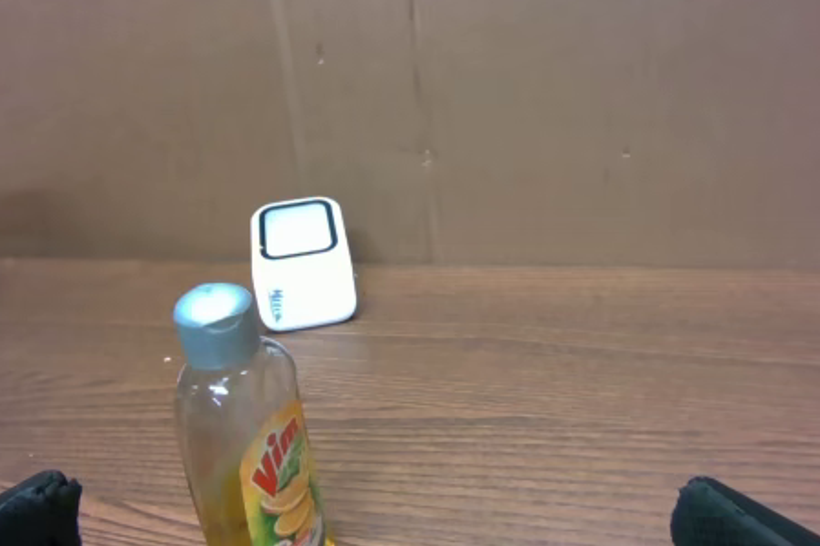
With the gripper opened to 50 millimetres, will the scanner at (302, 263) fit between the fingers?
No.
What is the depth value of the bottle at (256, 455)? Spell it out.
Two hundred forty-three millimetres.
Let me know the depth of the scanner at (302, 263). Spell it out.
Five hundred thirty-four millimetres.
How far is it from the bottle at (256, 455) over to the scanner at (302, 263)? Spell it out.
Three hundred six millimetres.
